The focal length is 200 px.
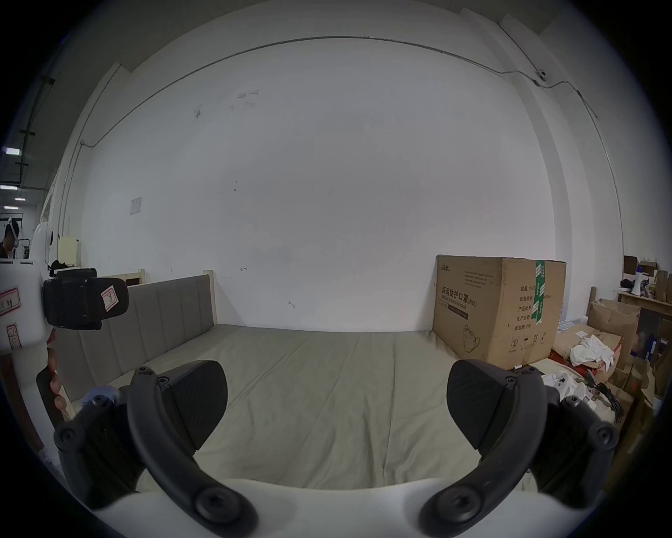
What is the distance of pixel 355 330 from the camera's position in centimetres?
121.9

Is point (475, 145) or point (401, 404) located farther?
point (475, 145)

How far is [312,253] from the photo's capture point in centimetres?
119.6

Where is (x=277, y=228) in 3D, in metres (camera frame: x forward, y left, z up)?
(1.194, 0.365, 0.258)

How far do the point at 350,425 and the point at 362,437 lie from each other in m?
0.058

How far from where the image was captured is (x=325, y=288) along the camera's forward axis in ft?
3.964

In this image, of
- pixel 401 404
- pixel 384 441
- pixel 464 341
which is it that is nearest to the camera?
pixel 384 441

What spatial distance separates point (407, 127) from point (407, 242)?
828 millimetres

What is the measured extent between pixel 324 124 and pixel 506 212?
1.471 meters

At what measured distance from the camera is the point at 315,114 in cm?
112.3

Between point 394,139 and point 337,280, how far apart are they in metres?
1.021

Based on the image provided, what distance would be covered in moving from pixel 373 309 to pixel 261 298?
2.379 feet

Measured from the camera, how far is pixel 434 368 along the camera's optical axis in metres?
0.724

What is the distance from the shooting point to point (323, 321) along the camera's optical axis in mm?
1223

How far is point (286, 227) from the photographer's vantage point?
3.907ft

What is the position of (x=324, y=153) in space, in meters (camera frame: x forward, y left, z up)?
(1.144, 0.071, 0.744)

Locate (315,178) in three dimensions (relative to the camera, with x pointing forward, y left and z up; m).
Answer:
(1.159, 0.126, 0.572)

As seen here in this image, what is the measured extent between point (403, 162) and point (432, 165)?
207 mm

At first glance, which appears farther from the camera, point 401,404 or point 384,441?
point 401,404

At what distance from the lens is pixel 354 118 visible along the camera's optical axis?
111.3cm

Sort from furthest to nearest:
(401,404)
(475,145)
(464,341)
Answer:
(475,145) > (464,341) > (401,404)

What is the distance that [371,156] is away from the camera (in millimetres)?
1131

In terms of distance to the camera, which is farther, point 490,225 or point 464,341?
point 490,225
